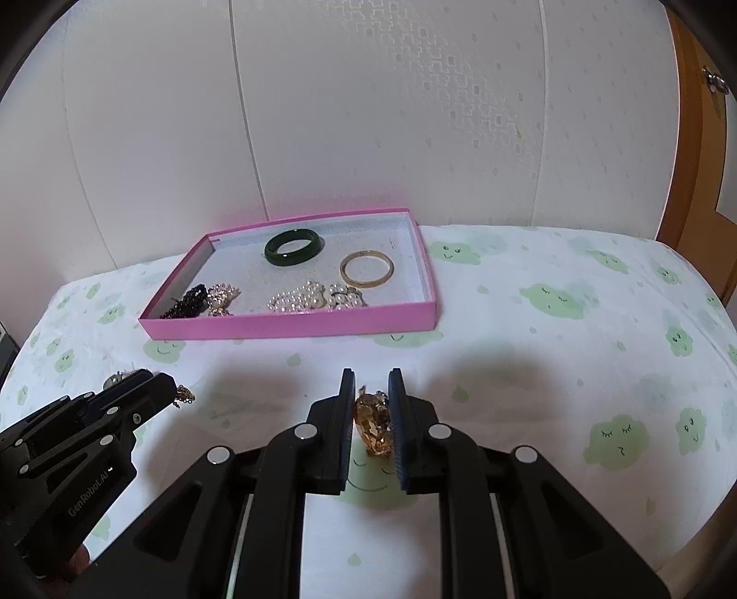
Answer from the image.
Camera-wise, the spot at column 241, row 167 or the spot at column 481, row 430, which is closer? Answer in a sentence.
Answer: That would be the spot at column 481, row 430.
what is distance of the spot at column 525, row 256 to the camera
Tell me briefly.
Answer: Looks like 11.6 inches.
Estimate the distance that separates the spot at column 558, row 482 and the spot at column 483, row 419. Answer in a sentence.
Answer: The distance is about 4.7 inches.
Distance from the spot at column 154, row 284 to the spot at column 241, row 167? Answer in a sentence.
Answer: My estimate is 8.4 inches.
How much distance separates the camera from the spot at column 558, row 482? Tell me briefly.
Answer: About 2.0 inches from the camera.
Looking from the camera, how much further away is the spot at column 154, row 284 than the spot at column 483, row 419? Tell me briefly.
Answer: Approximately 6.7 inches.
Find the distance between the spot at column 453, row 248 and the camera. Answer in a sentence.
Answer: I'd estimate 12.5 inches.
